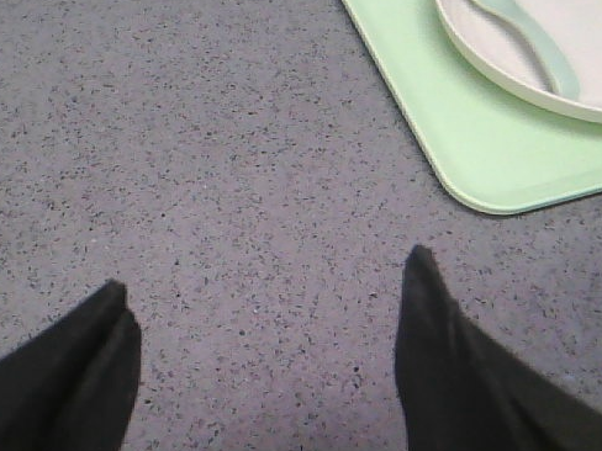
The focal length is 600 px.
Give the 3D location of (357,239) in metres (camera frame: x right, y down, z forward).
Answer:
(0.032, 0.008, 0.344)

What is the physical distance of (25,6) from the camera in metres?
0.441

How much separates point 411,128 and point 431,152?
2.6cm

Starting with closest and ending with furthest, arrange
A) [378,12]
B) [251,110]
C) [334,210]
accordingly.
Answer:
[334,210]
[251,110]
[378,12]

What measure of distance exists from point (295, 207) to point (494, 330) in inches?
4.95

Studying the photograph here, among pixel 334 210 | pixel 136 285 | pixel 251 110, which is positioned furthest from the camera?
pixel 251 110

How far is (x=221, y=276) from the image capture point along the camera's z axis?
1.081 feet

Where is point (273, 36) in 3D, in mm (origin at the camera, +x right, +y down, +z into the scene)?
(-20, -137, 432)

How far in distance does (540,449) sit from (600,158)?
0.348 meters

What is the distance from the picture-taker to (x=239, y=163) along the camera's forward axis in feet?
1.215

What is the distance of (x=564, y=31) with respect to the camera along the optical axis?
435 mm

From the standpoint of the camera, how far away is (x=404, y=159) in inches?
14.82

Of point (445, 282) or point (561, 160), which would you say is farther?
point (561, 160)

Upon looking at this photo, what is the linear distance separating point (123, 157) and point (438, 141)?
0.196 m

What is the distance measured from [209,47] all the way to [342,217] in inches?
6.60

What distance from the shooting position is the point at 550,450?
7.2 centimetres

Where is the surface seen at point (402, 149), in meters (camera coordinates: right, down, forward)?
(0.064, -0.048, 0.381)

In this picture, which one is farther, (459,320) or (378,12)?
(378,12)

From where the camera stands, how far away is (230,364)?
0.305 m

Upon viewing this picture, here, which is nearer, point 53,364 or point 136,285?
point 53,364

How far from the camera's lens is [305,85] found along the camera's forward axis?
0.407 metres

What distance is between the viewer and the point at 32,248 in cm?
33.4

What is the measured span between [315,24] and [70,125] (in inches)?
7.41
